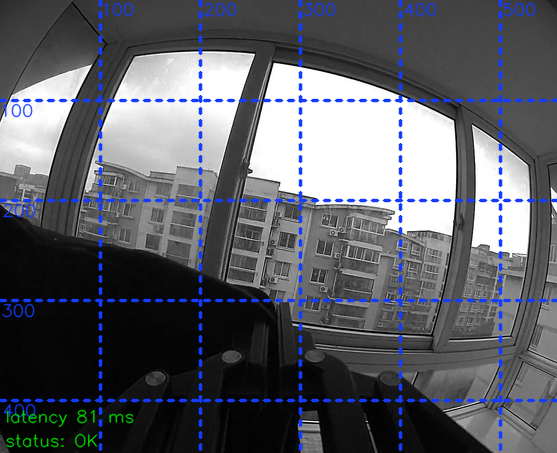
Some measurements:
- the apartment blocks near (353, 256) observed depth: 789 mm.
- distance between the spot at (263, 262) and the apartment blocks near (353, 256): 296 mm.
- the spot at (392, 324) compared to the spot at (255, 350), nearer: The spot at (255, 350).
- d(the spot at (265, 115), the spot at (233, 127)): 124 mm.
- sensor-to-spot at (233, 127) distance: 741 mm.
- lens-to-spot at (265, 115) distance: 782 mm.
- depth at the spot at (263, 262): 778 mm.
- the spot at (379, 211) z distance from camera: 791 mm.
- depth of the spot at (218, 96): 762 mm.
